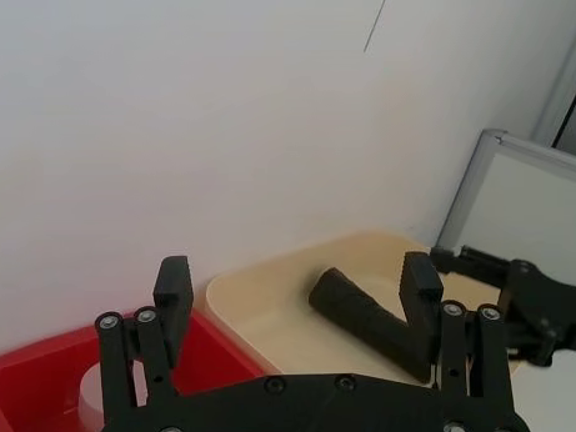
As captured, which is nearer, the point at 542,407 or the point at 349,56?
the point at 349,56

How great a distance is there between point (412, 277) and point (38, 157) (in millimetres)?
242

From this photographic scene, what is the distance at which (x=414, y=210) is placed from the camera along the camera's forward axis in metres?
0.73

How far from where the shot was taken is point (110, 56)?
309 millimetres

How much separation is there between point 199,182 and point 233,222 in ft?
0.22

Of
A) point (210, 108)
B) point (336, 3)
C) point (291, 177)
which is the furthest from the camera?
point (291, 177)

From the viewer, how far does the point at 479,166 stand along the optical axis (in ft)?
2.50

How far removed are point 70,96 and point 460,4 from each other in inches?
18.44

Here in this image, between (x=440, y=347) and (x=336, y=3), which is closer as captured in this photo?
(x=440, y=347)

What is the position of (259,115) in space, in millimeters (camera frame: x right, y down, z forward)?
(-25, -88, 433)

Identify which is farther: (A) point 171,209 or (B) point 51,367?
(A) point 171,209

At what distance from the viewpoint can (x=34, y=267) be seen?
1.067 ft

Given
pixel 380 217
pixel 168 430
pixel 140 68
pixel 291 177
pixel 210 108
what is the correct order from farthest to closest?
pixel 380 217, pixel 291 177, pixel 210 108, pixel 140 68, pixel 168 430

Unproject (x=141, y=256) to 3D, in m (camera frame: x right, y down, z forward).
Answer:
(-0.119, 0.033, 0.398)

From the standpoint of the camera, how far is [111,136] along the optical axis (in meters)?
0.33

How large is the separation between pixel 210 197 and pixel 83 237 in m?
0.12

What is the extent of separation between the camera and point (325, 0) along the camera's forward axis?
427mm

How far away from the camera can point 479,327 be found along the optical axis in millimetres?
148

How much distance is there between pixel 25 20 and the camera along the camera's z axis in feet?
0.86

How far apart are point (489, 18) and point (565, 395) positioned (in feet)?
1.57

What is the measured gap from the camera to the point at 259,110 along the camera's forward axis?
430 millimetres

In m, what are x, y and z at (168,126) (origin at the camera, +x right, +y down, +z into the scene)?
(-0.089, -0.066, 0.365)
